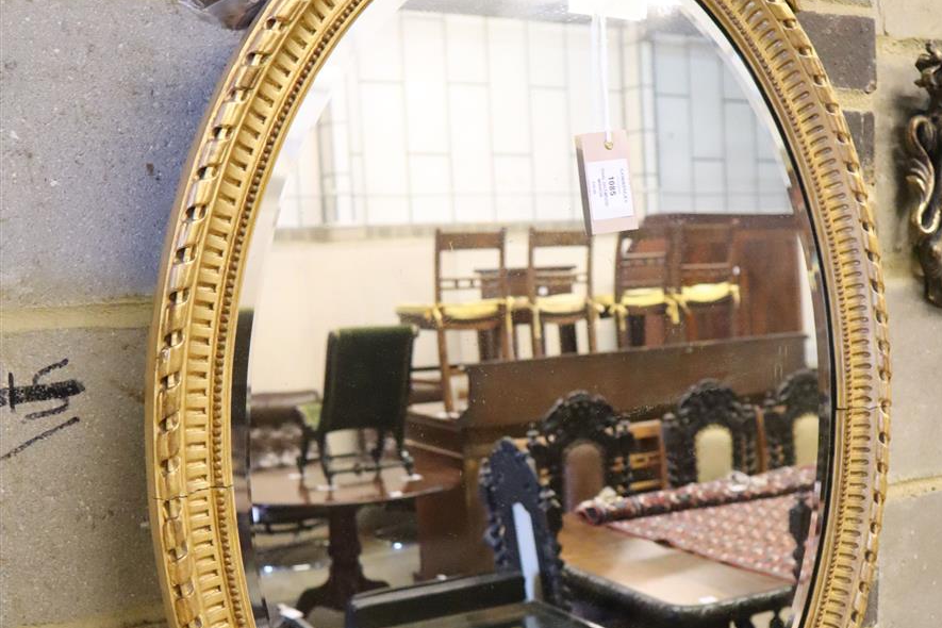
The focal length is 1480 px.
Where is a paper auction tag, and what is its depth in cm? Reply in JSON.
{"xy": [607, 182], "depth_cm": 112.2}
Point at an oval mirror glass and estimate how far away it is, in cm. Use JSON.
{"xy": [528, 415], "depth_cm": 112.4}
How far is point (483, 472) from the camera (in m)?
1.104
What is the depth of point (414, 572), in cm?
109.0
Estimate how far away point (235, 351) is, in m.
0.982
